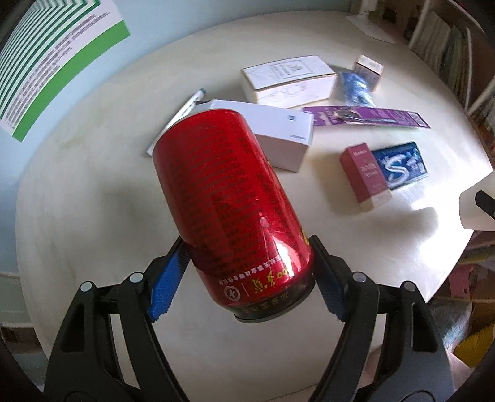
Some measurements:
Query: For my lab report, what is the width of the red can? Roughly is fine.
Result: 0.06 metres
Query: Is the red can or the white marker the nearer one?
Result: the red can
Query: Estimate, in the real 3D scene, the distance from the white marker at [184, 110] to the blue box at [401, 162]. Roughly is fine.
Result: 0.30 metres
